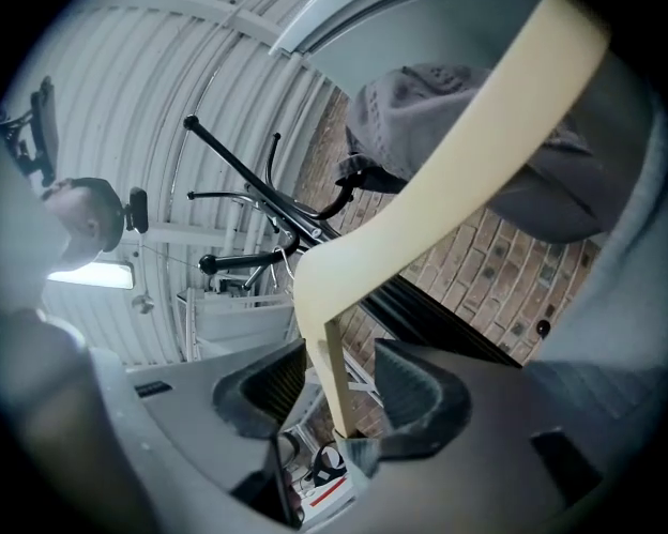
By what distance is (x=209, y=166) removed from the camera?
3.422 ft

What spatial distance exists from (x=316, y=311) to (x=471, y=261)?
1.838 ft

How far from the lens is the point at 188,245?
1.226 meters

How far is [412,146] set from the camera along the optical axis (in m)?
0.071

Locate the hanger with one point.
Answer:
(441, 196)

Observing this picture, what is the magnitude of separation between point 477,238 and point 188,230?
5.988 ft

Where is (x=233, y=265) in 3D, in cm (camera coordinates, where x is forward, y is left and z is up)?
(15.4, 10.4, 0.1)

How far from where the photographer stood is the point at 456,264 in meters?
0.463

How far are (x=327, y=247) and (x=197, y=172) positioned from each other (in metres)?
1.665

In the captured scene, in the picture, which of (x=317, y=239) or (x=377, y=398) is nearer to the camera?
(x=317, y=239)

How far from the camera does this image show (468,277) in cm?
43.6

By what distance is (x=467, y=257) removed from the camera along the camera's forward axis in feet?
1.440

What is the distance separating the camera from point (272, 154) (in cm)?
34.6

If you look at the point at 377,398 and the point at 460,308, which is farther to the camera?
the point at 377,398

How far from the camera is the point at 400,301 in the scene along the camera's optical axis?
120 millimetres

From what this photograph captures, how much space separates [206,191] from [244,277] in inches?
33.64

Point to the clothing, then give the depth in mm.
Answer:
[416,125], 61 mm

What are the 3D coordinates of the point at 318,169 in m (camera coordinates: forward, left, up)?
(1.026, 0.111, 0.682)
